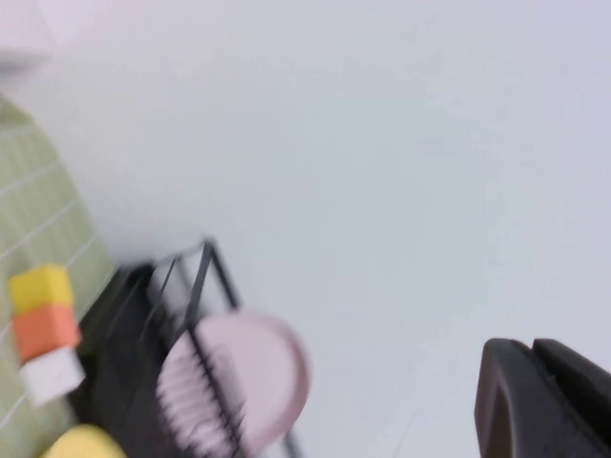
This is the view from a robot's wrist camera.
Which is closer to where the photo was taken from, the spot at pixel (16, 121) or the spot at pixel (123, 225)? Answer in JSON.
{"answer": "spot at pixel (16, 121)"}
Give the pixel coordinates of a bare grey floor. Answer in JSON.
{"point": null}
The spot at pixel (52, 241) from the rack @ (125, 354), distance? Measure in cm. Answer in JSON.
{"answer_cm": 14.2}
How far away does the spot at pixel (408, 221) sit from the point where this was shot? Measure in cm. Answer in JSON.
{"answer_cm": 76.0}
